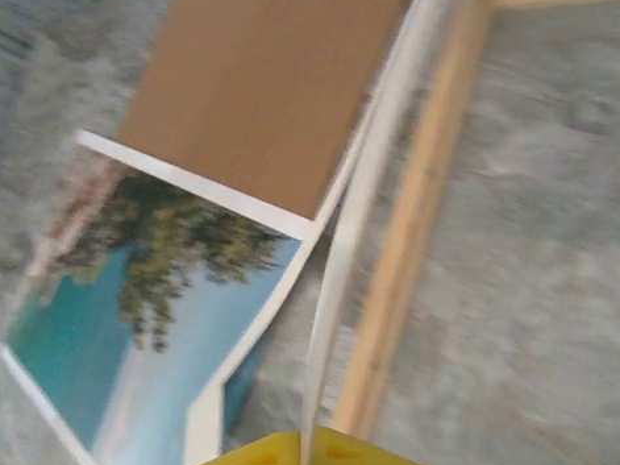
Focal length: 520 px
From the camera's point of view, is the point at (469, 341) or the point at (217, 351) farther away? the point at (217, 351)
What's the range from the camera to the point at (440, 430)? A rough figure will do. 0.28 m
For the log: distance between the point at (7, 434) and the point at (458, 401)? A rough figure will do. 0.53 m
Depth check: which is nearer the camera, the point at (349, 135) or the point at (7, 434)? the point at (349, 135)
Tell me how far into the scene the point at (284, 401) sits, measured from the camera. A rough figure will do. 0.35 m
